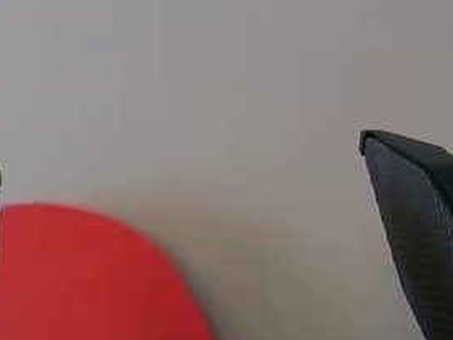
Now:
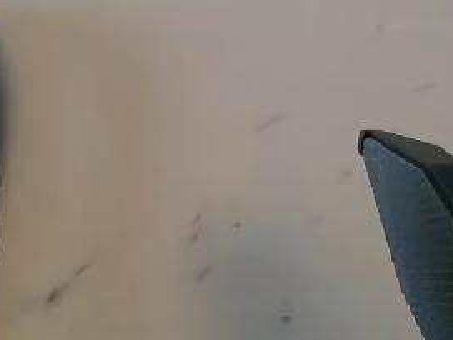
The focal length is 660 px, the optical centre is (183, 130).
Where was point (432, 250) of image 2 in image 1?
on the gripper
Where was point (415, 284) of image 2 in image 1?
on the gripper
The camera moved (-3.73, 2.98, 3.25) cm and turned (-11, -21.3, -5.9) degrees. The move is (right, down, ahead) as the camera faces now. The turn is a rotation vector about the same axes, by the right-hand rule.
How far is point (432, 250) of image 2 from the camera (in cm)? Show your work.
Match in image 1: it moves with the camera, so can't triangulate
Depth by eye ≈ 10.4 cm
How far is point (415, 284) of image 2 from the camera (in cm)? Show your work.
Match in image 1: it moves with the camera, so can't triangulate
Depth by eye ≈ 11.2 cm
